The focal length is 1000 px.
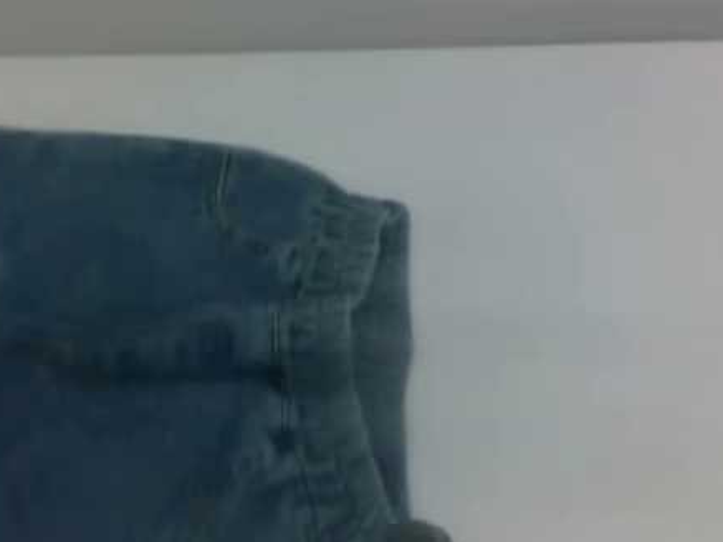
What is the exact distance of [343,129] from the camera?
2.272 feet

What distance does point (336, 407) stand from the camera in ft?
1.746

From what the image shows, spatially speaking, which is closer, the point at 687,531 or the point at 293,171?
the point at 687,531

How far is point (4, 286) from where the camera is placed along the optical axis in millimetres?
606

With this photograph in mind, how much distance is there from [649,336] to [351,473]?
19.1 centimetres

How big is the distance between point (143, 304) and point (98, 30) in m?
0.314

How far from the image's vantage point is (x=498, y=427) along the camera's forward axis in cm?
54.6

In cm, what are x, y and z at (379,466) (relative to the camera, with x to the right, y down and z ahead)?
(1.0, 10.1, 51.8)

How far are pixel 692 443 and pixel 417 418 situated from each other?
0.141 m

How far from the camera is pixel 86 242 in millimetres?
632

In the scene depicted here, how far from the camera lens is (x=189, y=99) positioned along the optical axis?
724mm

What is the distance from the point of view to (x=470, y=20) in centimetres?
78.8

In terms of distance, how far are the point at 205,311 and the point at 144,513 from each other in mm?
119

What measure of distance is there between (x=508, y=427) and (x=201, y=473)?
167 millimetres

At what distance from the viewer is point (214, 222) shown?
0.639 meters

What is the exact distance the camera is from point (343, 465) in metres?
0.513

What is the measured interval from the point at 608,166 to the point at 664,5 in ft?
0.609

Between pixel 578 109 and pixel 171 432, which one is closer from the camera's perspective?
pixel 171 432

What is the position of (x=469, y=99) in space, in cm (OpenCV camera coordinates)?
(7.2, -11.6, 70.1)

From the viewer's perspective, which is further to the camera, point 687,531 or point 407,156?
point 407,156

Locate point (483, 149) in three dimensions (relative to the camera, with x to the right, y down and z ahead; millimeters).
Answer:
(79, -79, 672)
